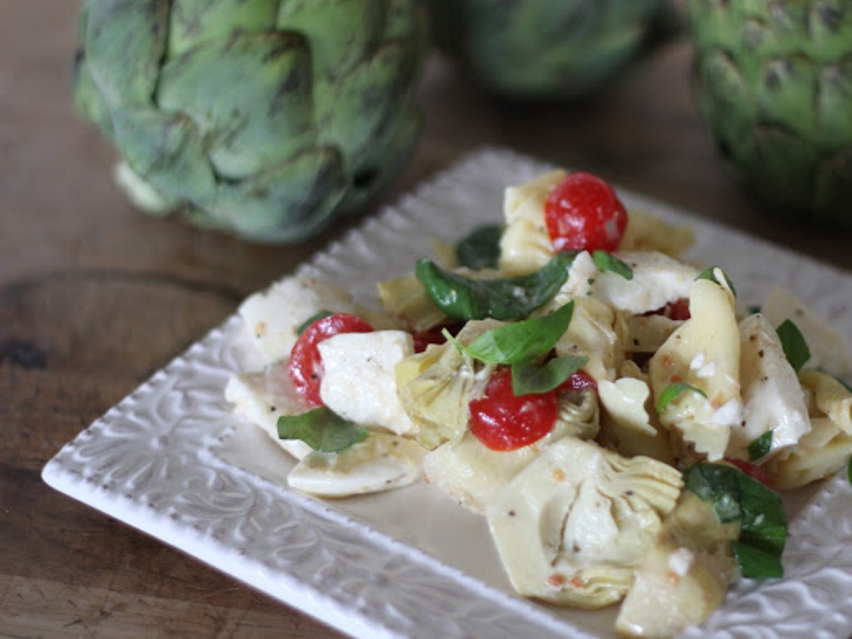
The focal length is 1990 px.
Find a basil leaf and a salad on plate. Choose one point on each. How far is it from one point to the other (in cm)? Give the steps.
Basil leaf: at (492, 291), depth ~ 53.4 cm
Salad on plate: at (572, 403), depth ~ 49.9 cm
Difference in the image plane ~ 3.5 cm
Depth difference = 53.4 - 49.9 = 3.5 cm
Distance = sqrt(difference in the image plane**2 + depth difference**2) = sqrt(3.5**2 + 3.5**2) = 4.9 cm
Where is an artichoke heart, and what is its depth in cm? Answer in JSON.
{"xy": [580, 522], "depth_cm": 48.1}
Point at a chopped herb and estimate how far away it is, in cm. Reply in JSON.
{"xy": [520, 337], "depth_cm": 49.7}
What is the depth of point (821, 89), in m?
0.615
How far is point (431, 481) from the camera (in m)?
0.511
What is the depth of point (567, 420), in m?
0.494
